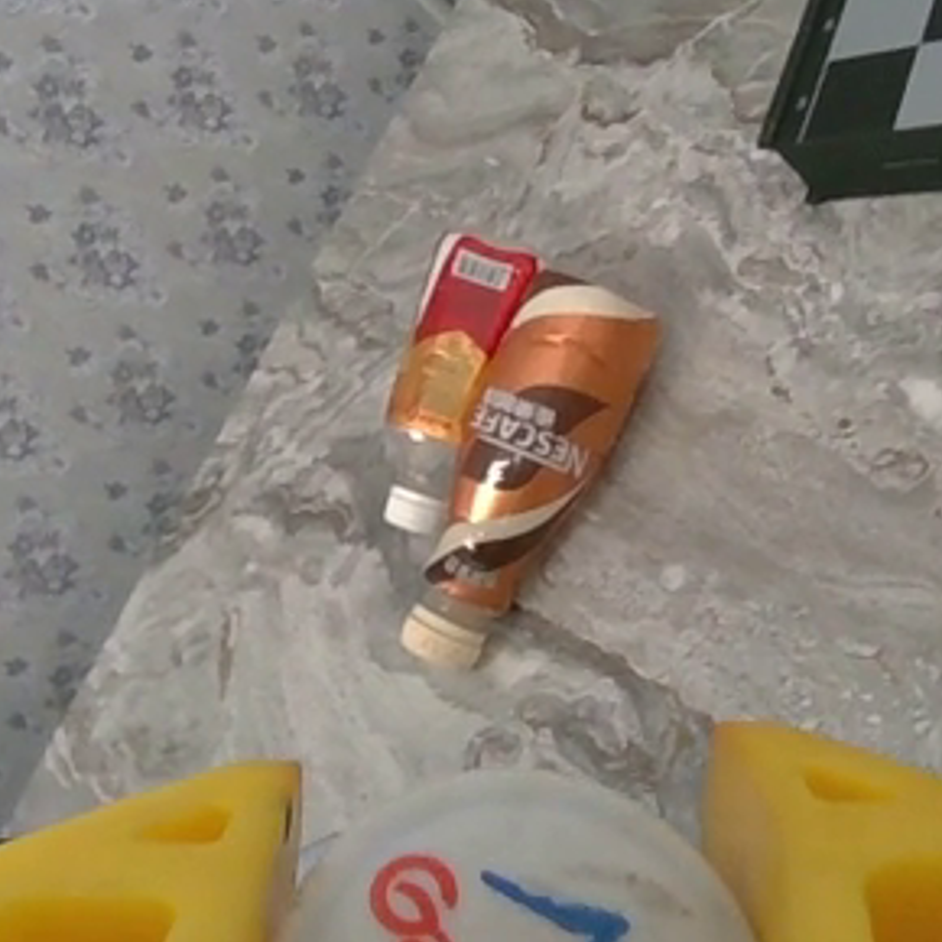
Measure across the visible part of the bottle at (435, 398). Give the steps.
True size ≈ 13.1 cm
Endpoints: (389, 521), (493, 245)
Apparent size = √((493 − 389)² + (521 − 245)²) = 295 px
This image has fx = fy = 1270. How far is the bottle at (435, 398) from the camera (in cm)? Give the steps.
Depth = focal length × true size ÷ apparent size = 1270 × 13.1 ÷ 295 = 56.4 cm
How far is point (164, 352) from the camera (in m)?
0.785
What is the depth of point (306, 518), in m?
0.649
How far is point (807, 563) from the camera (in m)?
0.441
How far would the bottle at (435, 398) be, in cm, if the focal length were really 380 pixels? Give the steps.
Depth = focal length × true size ÷ apparent size = 380 × 13.1 ÷ 295 = 16.9 cm
